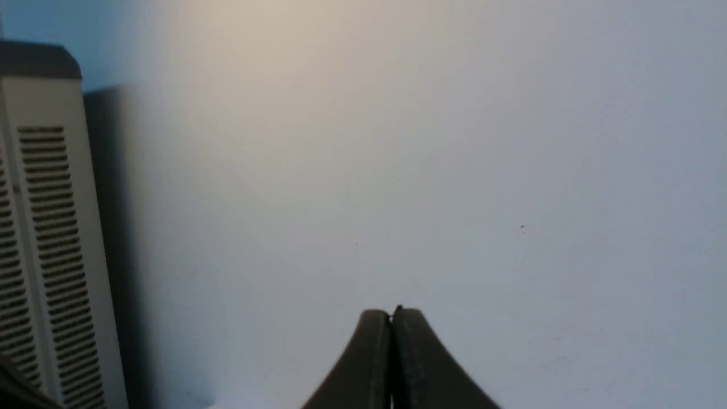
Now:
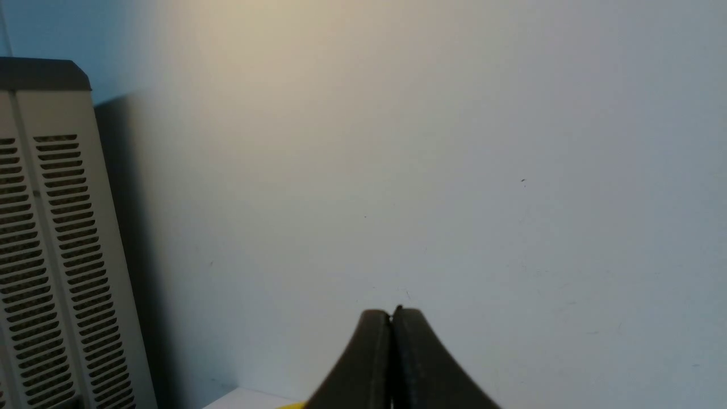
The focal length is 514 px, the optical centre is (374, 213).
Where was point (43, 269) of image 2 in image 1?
[19, 271]
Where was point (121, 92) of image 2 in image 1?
[112, 83]
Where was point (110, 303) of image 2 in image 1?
[87, 308]
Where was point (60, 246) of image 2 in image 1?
[38, 247]
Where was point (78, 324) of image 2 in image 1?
[52, 327]
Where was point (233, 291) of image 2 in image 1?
[217, 303]
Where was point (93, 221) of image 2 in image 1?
[75, 221]
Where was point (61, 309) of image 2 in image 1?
[35, 311]
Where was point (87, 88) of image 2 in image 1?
[77, 77]
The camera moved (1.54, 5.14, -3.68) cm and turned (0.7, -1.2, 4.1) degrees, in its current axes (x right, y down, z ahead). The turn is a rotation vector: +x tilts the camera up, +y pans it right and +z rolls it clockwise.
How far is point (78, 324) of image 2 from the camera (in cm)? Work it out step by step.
In image 1: (52, 327)
Lens distortion: small
Without the rotation = (52, 327) rotated by (-0.7, 1.2, -4.1) degrees = (75, 354)
Disparity in y = 354 − 324 = 30 px
Pixels from centre = 354 − 213 = 141 px
Depth = (focal length × move down − pixels from centre × move ahead) / disparity = (514 × 5.14 − 141 × (-3.68)) / 30 = (2641.96 − (-518.88)) / 30 = 3160.84 / 30 = 105.4 cm
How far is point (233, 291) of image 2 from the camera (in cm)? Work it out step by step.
In image 1: (217, 303)
Lens distortion: small
Without the rotation = (217, 303) rotated by (-0.7, 1.2, -4.1) degrees = (235, 320)
Disparity in y = 320 − 291 = 29 px
Pixels from centre = 320 − 213 = 107 px
Depth = (focal length × move down − pixels from centre × move ahead) / disparity = (514 × 5.14 − 107 × (-3.68)) / 29 = (2641.96 − (-393.76)) / 29 = 3035.72 / 29 = 104.7 cm
